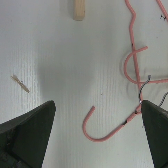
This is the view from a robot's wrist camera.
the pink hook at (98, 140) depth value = 24.6 centimeters
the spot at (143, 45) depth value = 23.3 centimeters
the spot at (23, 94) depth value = 21.8 centimeters
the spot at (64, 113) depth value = 23.1 centimeters
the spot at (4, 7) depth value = 19.8 centimeters
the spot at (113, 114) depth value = 24.4 centimeters
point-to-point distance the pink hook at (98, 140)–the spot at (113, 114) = 4.9 centimeters
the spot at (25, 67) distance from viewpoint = 21.3 centimeters
